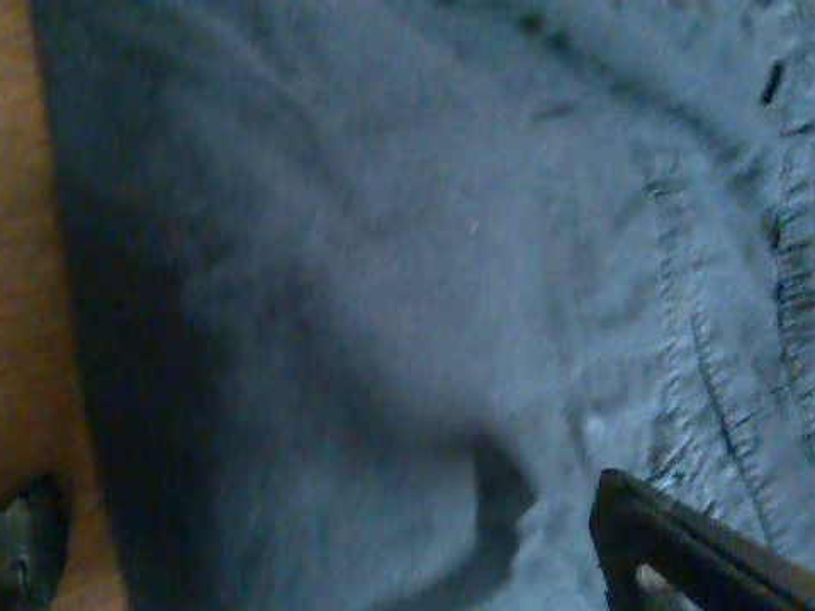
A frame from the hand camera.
Query: How big is the gap between the gripper tips and the navy garment at pixel x=444, y=219 (inches)?
Result: Approx. 3 in
